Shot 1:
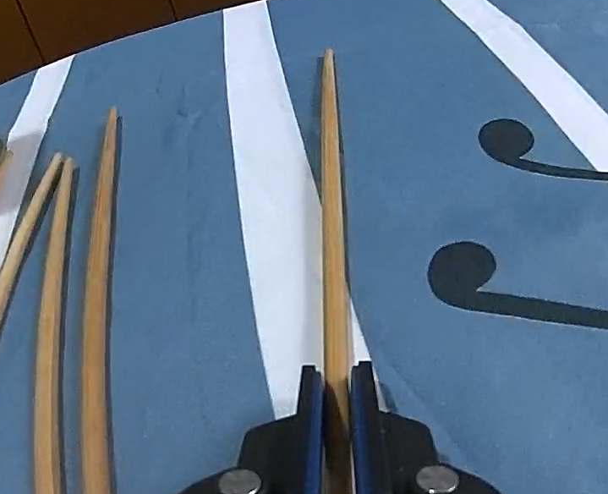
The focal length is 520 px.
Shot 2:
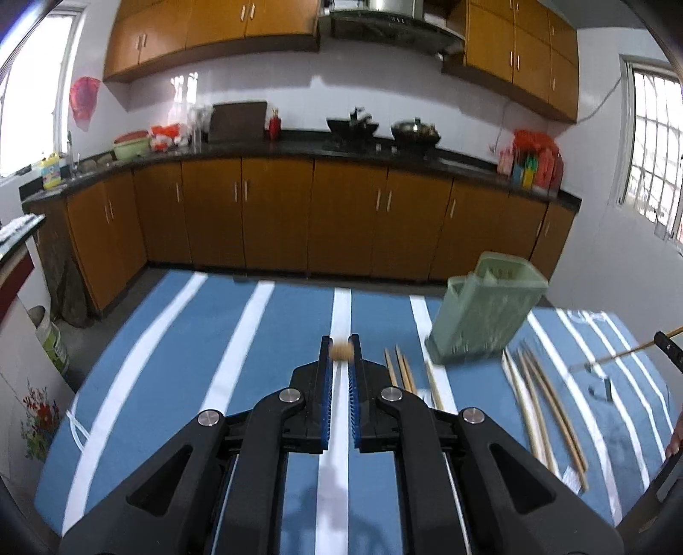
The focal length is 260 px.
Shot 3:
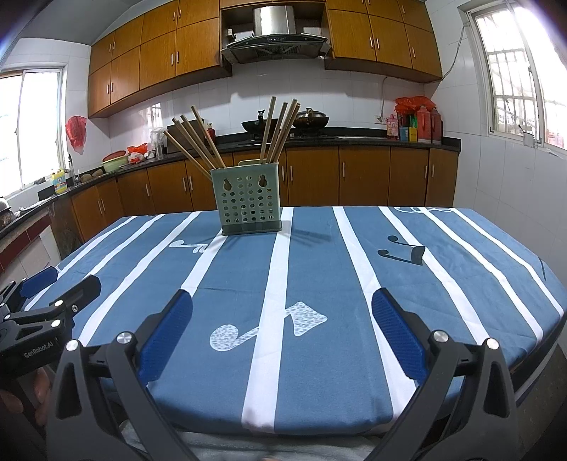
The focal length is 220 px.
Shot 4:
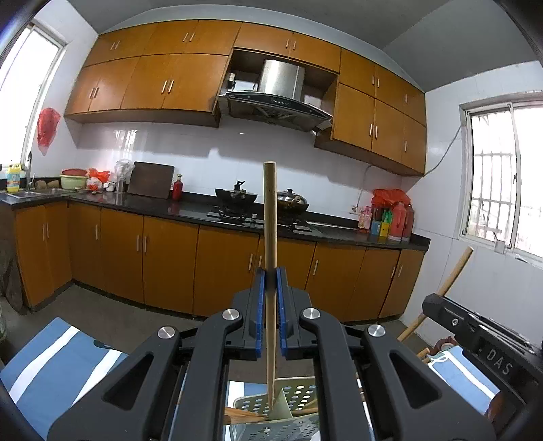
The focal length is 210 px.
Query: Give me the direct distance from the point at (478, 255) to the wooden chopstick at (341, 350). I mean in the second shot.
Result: ~1.522 m
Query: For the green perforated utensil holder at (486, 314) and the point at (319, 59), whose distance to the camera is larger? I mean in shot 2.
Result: the point at (319, 59)
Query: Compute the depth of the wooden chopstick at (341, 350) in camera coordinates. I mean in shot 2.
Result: ~0.323 m
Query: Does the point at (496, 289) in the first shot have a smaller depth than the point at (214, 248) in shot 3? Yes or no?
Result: yes
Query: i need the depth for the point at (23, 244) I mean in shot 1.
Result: ~0.186 m
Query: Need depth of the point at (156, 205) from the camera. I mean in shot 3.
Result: ~1.595 m
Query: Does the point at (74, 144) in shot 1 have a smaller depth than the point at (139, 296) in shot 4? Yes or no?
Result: yes
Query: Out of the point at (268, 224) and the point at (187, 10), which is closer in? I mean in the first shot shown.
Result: the point at (268, 224)
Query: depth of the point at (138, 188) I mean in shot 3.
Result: ~1.526 m
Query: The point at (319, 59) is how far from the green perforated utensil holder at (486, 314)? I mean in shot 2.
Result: ~1.878 m
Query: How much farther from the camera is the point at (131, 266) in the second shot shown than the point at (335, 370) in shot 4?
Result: 1.216 m
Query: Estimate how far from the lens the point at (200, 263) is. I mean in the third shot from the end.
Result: ~1.496 m
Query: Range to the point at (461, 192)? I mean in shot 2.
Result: ~1.318 m
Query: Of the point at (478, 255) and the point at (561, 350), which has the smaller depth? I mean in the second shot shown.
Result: the point at (561, 350)
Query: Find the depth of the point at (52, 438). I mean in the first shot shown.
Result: ~0.130 m
